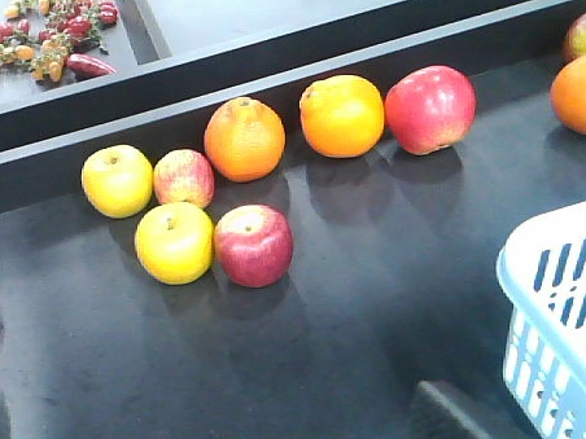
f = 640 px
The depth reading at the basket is 0.46 m.
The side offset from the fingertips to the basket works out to 0.26 m to the right.
